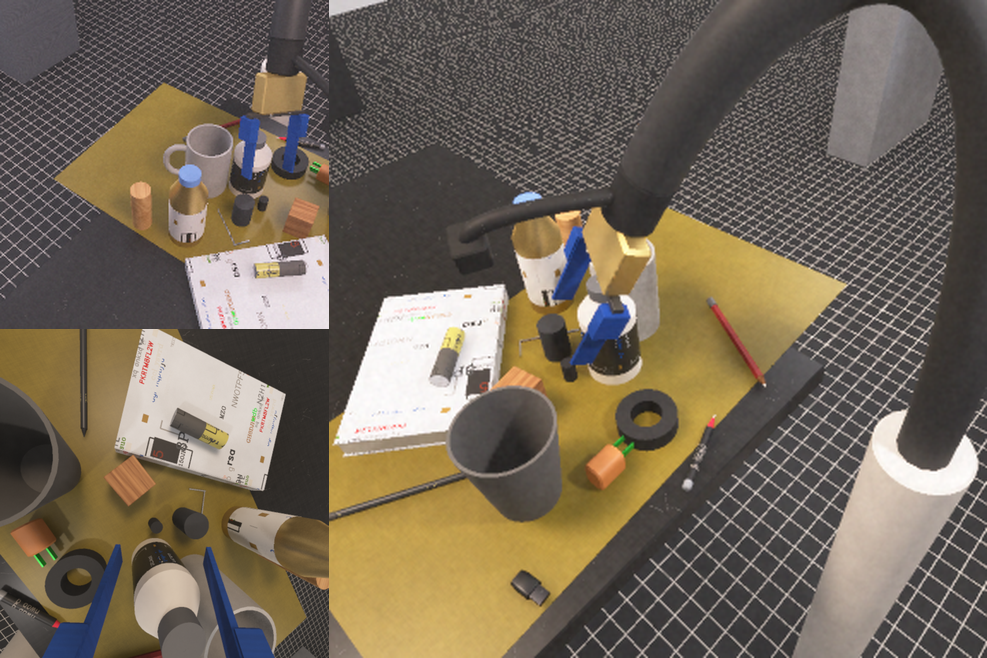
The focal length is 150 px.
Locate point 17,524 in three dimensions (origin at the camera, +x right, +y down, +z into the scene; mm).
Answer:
(-166, 35, 173)

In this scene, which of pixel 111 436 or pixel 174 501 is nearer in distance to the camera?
pixel 111 436

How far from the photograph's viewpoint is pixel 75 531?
18.8 centimetres

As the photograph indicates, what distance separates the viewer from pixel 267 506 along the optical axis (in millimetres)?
257

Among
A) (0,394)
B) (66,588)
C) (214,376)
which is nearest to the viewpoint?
(0,394)

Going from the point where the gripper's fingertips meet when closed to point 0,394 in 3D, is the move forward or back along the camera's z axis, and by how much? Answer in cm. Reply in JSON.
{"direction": "back", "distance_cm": 4.4}

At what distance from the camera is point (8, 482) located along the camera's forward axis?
148mm

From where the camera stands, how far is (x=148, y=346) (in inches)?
6.95

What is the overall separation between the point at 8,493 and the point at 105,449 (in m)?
0.102

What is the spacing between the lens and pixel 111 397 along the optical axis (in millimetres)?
190

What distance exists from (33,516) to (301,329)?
1.620 ft

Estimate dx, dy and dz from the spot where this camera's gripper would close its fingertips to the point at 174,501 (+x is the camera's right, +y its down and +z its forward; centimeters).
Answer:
(1.6, -4.5, 7.7)

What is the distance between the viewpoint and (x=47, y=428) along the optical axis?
91mm

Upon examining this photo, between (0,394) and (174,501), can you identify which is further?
(174,501)

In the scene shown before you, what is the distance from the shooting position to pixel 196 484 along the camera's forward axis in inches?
8.80

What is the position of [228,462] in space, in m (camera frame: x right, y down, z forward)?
(0.087, -0.042, 0.209)

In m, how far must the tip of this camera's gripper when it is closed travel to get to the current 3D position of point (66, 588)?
0.130

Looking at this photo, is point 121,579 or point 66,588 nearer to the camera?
point 66,588

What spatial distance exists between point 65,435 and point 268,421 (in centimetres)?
27.3

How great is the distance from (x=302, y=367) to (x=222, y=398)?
0.194 metres

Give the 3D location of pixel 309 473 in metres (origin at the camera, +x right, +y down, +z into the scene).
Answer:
(0.263, -0.037, 0.277)

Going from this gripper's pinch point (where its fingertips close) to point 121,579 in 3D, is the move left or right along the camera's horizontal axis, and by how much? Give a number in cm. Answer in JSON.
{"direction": "left", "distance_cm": 5.6}

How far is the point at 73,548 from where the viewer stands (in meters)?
0.188

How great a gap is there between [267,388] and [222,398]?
78 millimetres

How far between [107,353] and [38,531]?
22.1 centimetres

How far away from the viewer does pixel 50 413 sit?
0.575ft

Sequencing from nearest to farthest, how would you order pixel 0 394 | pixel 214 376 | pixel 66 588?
pixel 0 394 < pixel 66 588 < pixel 214 376
